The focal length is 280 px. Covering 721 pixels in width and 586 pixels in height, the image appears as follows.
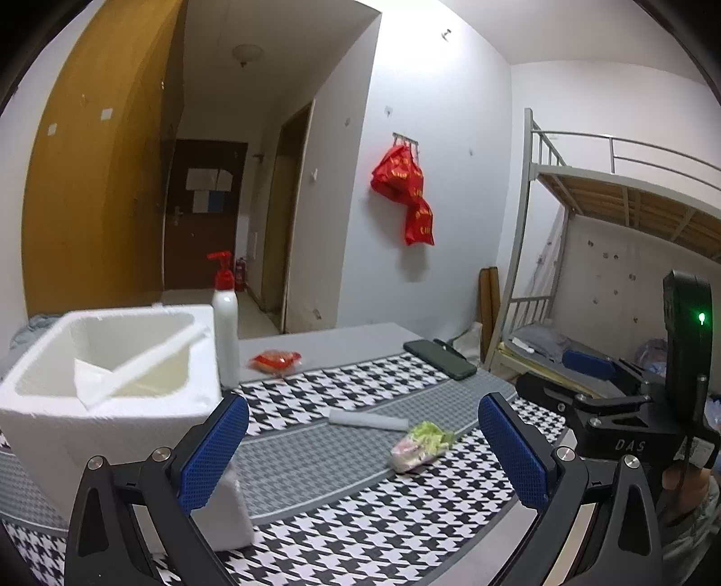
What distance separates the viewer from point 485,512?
21.7 centimetres

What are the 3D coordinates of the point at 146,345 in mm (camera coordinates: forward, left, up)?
(209, 211, -31)

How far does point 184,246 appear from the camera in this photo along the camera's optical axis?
9.966ft

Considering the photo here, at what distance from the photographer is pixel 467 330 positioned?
7.616ft

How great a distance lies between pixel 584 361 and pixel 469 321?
2271 mm

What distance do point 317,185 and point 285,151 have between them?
3.637ft

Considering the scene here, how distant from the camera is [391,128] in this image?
133.3cm

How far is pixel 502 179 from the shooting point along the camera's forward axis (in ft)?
6.705

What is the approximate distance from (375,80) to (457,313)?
1.829 metres

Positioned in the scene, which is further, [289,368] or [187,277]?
[187,277]

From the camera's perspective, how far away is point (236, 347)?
1.211ft

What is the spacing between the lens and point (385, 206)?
1.496 metres

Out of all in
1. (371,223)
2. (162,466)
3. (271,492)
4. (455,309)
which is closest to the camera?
(162,466)

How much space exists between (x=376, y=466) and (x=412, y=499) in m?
0.060

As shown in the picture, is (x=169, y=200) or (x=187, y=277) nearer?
(x=169, y=200)

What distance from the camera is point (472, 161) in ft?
5.796

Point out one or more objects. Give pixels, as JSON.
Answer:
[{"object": "bunk bed", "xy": [605, 191]}, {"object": "white foam box", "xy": [108, 388]}]

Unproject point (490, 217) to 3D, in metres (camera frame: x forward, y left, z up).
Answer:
(2.099, -1.100, 0.830)
